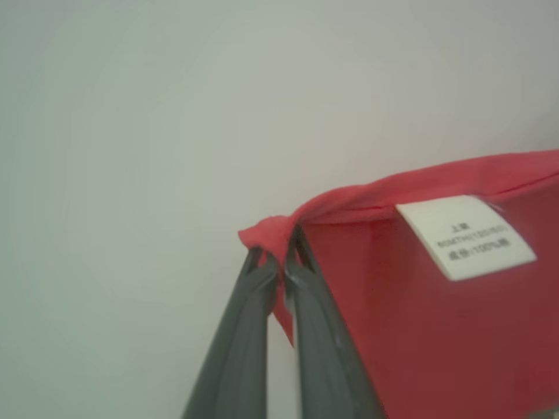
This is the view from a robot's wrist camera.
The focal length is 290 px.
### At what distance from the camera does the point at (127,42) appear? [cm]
26.7 centimeters.

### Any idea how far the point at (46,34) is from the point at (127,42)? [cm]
7.5 centimeters.

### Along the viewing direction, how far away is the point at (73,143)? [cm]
24.9 centimeters.

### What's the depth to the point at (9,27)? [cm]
24.5 centimeters.

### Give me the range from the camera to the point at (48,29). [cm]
25.2 centimeters.

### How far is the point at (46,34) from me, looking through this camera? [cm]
25.2 centimeters.

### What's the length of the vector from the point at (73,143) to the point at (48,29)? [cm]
11.3 centimeters.

